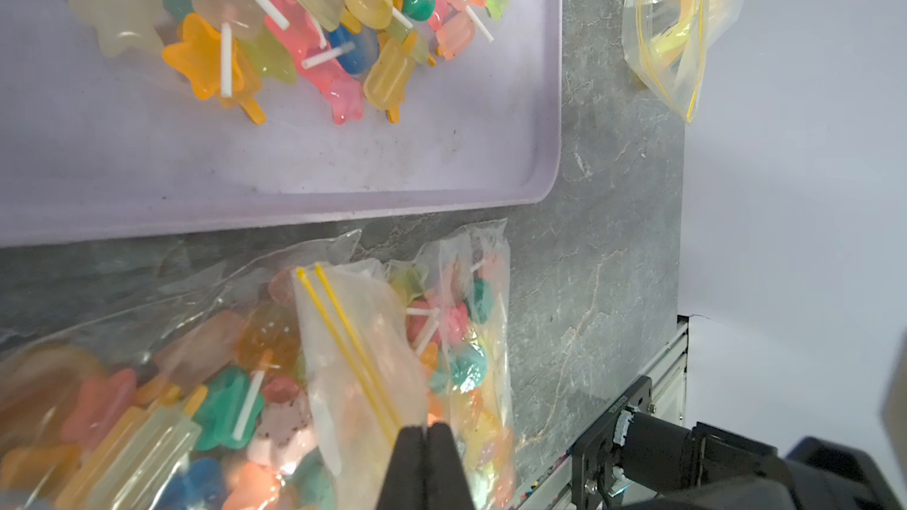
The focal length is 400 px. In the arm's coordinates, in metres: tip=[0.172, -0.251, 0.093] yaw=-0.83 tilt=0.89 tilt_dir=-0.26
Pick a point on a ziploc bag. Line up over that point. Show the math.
Ziploc bag: pixel (683, 5)
Spot straight below the gripper: (286, 376)
Error right in the picture ~ 0.353 m
Error up in the picture ~ 0.221 m
Picture right, in the arm's axes = (cos(yaw), sin(yaw)) = (cos(-0.83), sin(-0.83)) = (0.675, -0.738)
Picture up, in the arm's axes = (-sin(yaw), cos(yaw)) = (0.738, 0.675)
Move = error right * picture right + error up * picture up = 0.353 * (0.675, -0.738) + 0.221 * (0.738, 0.675) = (0.401, -0.111) m
Goal = tip + move = (0.172, -0.251) + (0.401, -0.111) = (0.573, -0.362) m
Length of the move = sqrt(0.401**2 + (-0.111)**2) = 0.416 m
Lined up to begin with (within 0.02 m)? 0.416 >= 0.02, so no
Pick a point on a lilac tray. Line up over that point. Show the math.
Lilac tray: pixel (14, 141)
Spot straight below the gripper: (286, 376)
Error right in the picture ~ -0.065 m
Error up in the picture ~ 0.070 m
Picture right, in the arm's axes = (cos(yaw), sin(yaw)) = (cos(-0.83), sin(-0.83)) = (0.675, -0.738)
Picture up, in the arm's axes = (-sin(yaw), cos(yaw)) = (0.738, 0.675)
Move = error right * picture right + error up * picture up = -0.065 * (0.675, -0.738) + 0.070 * (0.738, 0.675) = (0.008, 0.095) m
Goal = tip + move = (0.172, -0.251) + (0.008, 0.095) = (0.180, -0.156) m
Length of the move = sqrt(0.008**2 + 0.095**2) = 0.095 m
Lined up to begin with (within 0.02 m)? 0.095 >= 0.02, so no
